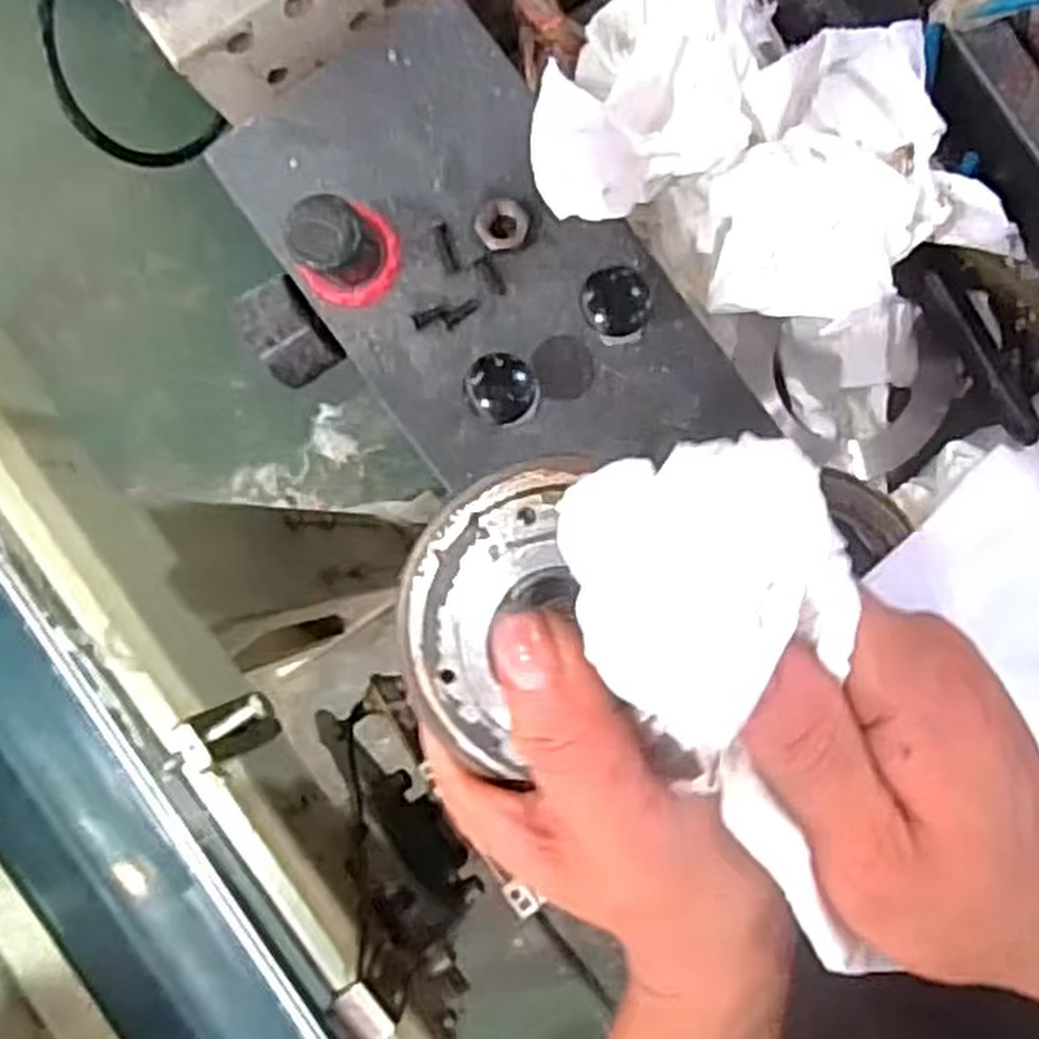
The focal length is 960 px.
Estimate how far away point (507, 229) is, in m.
0.349
